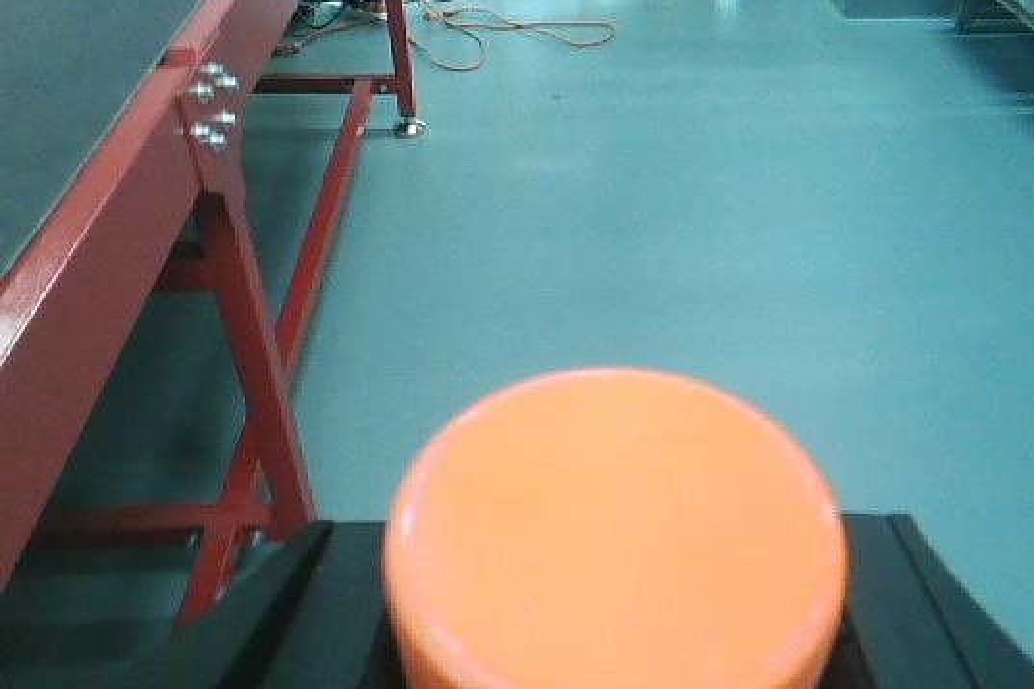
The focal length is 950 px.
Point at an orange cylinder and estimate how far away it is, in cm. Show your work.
Location: (619, 553)
Endpoints: (387, 590), (844, 590)
Size in pixels = 844 - 387 = 457 px
Actual size ≈ 4.5 cm
Distance = focal length · actual size / size in pixels = 950 · 4.5 / 457 = 9.4 cm
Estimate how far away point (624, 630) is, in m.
0.088
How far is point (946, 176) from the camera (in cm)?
222.6
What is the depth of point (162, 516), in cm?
129.7
